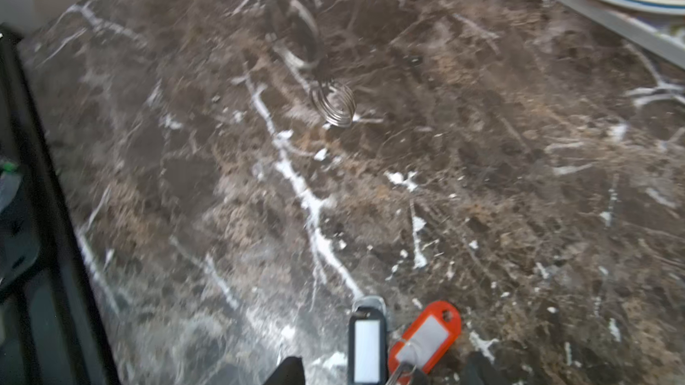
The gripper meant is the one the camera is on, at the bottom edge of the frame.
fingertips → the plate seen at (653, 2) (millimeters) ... 272
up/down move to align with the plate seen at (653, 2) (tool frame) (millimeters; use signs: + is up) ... 124
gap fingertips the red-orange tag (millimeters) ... 67
